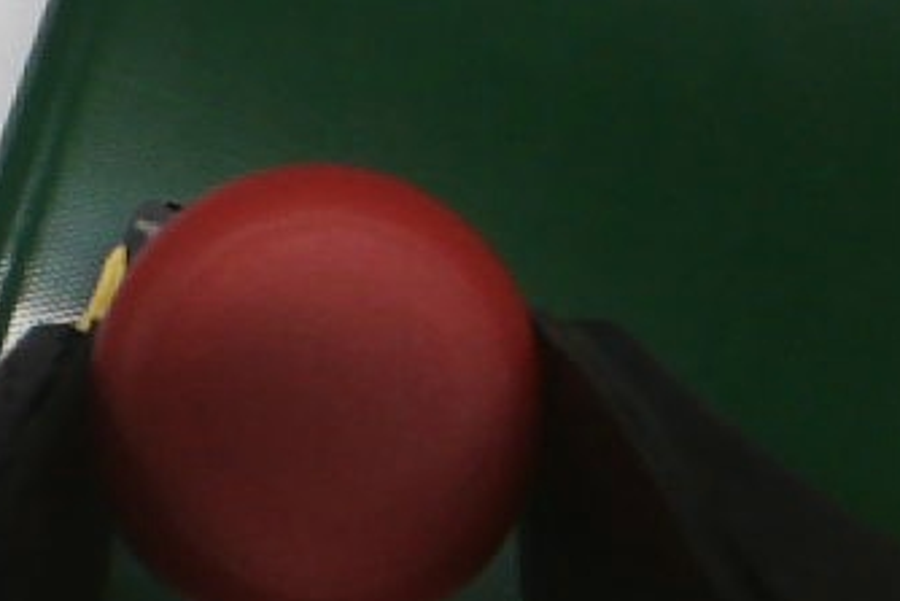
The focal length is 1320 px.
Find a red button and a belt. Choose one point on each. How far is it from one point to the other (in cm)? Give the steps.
Red button: pixel (316, 435), depth: about 10.9 cm
Belt: pixel (742, 198), depth: about 20.1 cm
Offset across the image: about 6.6 cm
Depth offset = 20.1 - 10.9 = 9.2 cm
Straight-line distance = sqrt(offset across the image^2 + depth offset^2) = sqrt(6.6^2 + 9.2^2) = 11.3 cm
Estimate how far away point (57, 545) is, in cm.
10.2
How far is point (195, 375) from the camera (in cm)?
10.9
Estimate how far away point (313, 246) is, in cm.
11.3
